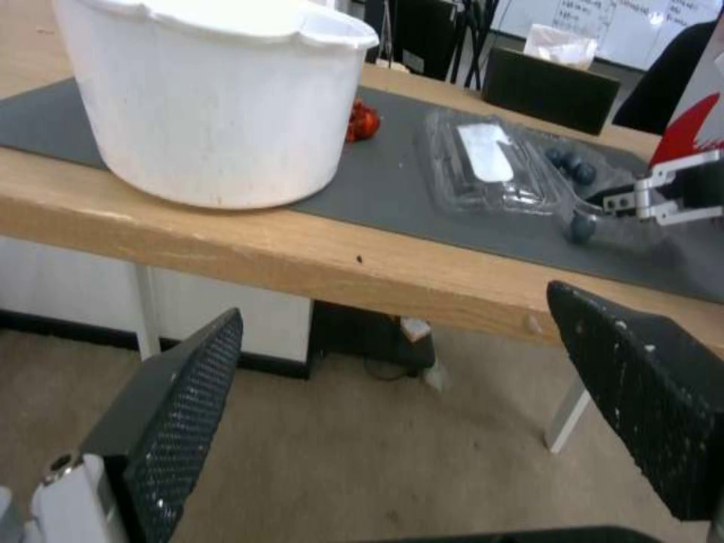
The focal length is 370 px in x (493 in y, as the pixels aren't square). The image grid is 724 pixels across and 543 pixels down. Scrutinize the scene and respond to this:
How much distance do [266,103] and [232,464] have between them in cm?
96.7

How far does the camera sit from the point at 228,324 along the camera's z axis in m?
0.113

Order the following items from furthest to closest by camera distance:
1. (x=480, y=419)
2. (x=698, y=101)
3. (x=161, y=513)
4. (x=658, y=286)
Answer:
(x=480, y=419), (x=698, y=101), (x=658, y=286), (x=161, y=513)

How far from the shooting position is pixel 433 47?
2.518m

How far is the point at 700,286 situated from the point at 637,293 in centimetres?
7.6

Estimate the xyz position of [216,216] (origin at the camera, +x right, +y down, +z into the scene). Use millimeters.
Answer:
(-99, -29, 246)

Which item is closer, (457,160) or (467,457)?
(457,160)

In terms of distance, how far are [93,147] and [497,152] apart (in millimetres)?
347

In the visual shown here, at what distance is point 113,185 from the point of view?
250 millimetres

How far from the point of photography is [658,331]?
8.3 cm

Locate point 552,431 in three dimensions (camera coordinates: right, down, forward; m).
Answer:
(0.633, 0.394, 1.213)

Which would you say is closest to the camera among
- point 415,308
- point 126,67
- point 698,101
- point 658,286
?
point 126,67

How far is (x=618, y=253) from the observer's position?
323 mm

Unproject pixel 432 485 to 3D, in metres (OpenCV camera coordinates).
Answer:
(0.207, 0.467, 1.077)

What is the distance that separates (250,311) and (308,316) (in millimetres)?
179

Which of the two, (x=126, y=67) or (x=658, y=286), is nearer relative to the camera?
(x=126, y=67)

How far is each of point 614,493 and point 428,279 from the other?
4.291 feet

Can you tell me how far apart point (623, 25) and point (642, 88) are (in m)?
1.165

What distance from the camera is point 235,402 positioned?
112.5cm

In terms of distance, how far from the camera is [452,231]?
0.296m

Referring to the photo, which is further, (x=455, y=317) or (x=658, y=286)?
(x=658, y=286)

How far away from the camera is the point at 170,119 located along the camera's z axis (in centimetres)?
20.8

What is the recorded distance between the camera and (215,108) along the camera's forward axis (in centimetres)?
20.5
